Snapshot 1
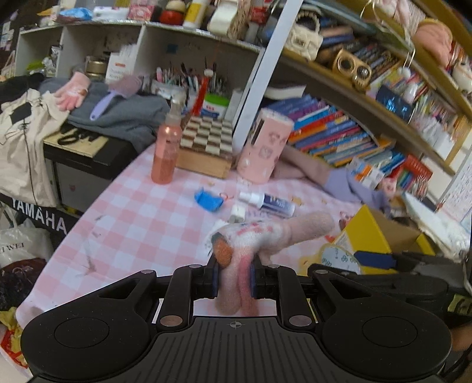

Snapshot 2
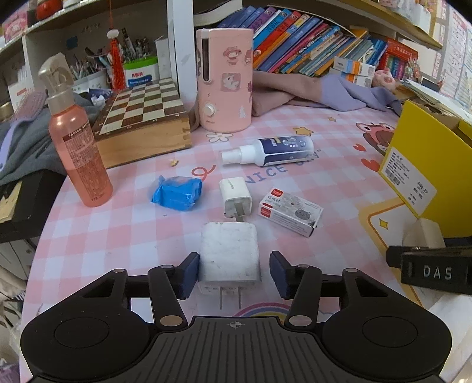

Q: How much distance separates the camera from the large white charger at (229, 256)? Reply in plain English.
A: From the lens, the large white charger at (229, 256) is about 14.0 cm away.
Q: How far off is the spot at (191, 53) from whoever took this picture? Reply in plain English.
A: The distance between the lens and the spot at (191, 53) is 36.7 cm.
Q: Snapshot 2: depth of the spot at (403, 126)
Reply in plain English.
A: The distance between the lens and the spot at (403, 126) is 20.9 cm.
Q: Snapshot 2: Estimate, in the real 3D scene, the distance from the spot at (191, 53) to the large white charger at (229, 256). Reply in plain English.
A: From the spot at (191, 53) to the large white charger at (229, 256) it is 41.9 cm.
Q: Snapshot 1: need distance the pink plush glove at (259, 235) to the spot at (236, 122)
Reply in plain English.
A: The vector from the pink plush glove at (259, 235) to the spot at (236, 122) has a length of 57.6 cm.
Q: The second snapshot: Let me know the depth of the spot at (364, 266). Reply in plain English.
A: The z-distance from the camera to the spot at (364, 266) is 17.4 cm.
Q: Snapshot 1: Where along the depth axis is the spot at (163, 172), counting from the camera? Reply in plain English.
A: The spot at (163, 172) appears at a camera distance of 39.0 cm.
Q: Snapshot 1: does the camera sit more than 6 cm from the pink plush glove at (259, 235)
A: yep
